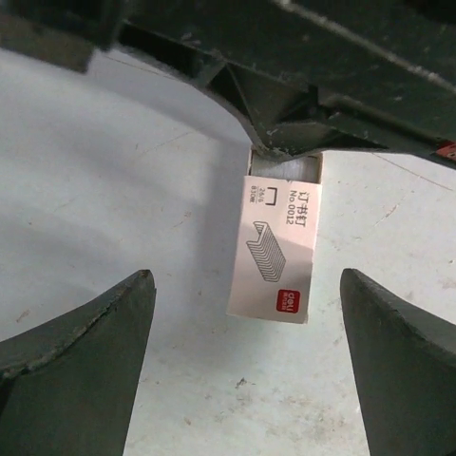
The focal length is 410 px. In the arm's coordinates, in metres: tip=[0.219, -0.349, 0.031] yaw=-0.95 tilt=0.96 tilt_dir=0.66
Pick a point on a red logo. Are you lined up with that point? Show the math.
Red logo: pixel (288, 299)
Where the gripper would land if it went straight down: (248, 276)
Gap right in the image ≈ 0.014 m
Gap up in the image ≈ -0.009 m
Image right, in the arm's axes = (cos(yaw), sin(yaw)) = (cos(-0.95), sin(-0.95)) = (0.582, -0.813)
Image up, in the arm's axes = (-sin(yaw), cos(yaw)) = (0.813, 0.582)
Move = gap right × image right + gap up × image up = 0.014 × (0.582, -0.813) + (-0.009) × (0.813, 0.582) = (0.001, -0.017) m
Target = tip + move = (0.219, -0.349) + (0.001, -0.017) = (0.220, -0.366) m
Length of the move = √(0.001² + (-0.017)²) = 0.017 m
Lined up (within 0.02 m)? 0.017 < 0.02, so yes
